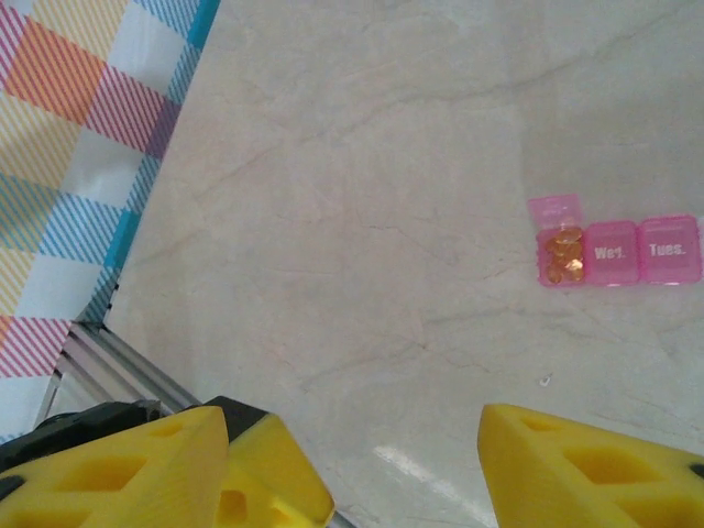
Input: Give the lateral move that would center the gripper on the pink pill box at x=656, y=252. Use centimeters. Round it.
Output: right by 18cm
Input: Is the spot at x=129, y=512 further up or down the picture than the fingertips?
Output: down
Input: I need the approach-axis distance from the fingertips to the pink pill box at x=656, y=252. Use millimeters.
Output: 161mm
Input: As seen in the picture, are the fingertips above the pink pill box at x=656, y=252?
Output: no
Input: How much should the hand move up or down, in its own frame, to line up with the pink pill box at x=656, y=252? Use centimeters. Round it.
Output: down by 3cm
